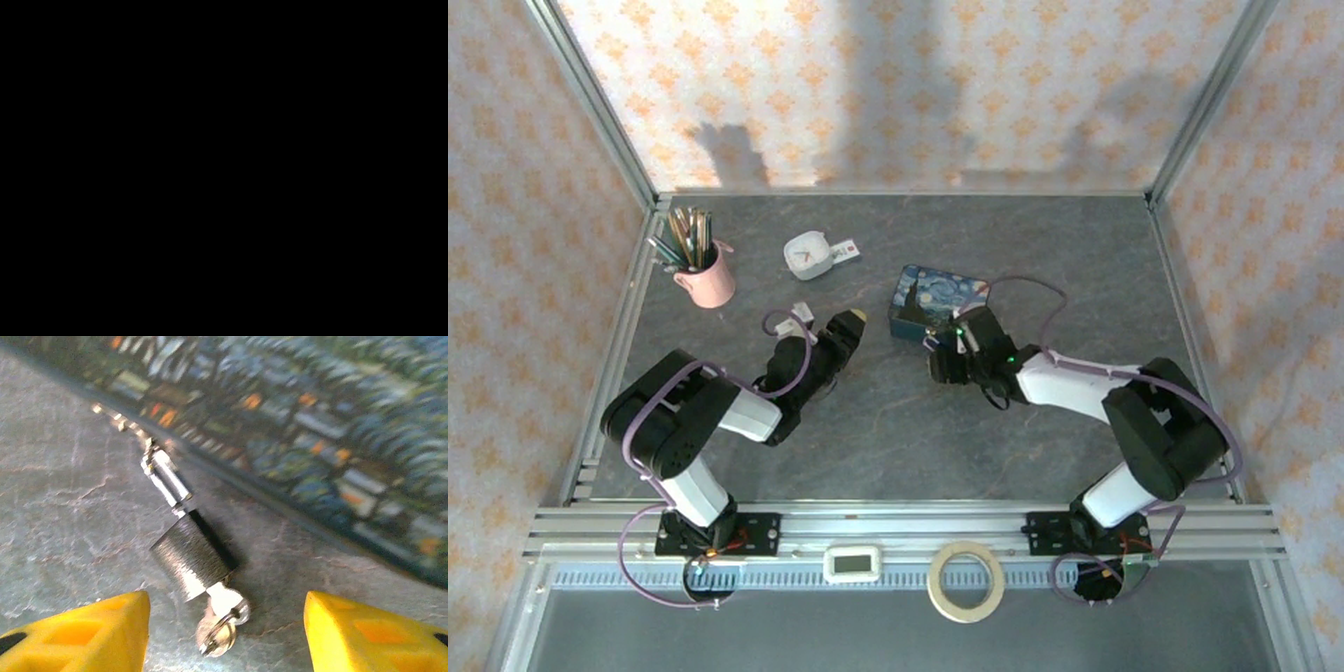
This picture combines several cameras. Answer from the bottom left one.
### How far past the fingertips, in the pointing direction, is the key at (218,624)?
1.0 cm

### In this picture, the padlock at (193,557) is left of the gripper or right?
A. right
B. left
B

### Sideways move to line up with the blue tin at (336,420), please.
Right 1.9 cm

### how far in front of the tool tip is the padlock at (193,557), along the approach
2.1 cm

